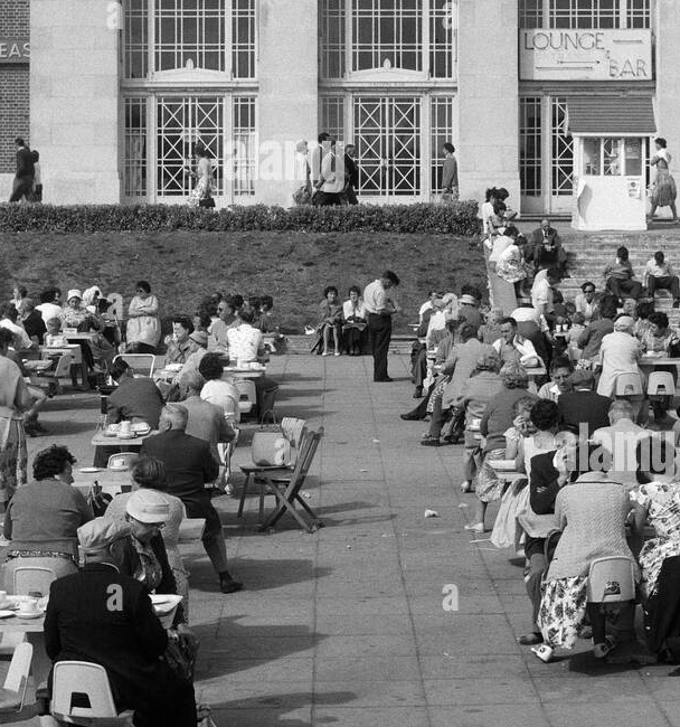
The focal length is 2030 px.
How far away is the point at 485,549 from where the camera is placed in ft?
55.3

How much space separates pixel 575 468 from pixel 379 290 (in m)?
15.5

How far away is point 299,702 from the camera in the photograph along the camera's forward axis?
12066 millimetres

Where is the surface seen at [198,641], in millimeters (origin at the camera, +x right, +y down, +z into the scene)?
(-952, 1861, 13769)

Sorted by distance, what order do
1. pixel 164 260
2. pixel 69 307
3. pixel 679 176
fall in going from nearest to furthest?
pixel 69 307 → pixel 164 260 → pixel 679 176

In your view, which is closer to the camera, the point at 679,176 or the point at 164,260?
the point at 164,260

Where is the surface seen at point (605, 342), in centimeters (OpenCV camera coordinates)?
(290, -23, 2230)

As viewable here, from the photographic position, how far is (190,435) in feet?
52.2

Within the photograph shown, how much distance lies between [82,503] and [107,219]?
86.5 ft

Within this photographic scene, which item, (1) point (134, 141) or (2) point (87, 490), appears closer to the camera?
(2) point (87, 490)

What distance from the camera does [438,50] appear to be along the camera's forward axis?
45032mm

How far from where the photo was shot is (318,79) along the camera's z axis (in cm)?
4451

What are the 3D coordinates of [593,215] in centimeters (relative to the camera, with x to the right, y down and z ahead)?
(536, -313, 4296)

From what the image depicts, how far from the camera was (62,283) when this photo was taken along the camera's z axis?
37.0 meters

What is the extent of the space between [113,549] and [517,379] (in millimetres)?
9032

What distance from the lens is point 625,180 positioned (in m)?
43.2

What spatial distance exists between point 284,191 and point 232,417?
26.2m

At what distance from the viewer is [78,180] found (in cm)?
4431

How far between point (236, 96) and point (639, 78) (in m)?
8.94

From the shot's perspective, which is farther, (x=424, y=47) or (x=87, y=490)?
(x=424, y=47)

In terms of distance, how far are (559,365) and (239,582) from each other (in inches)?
406

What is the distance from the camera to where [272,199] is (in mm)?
44862

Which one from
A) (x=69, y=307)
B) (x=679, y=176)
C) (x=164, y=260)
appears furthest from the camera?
(x=679, y=176)
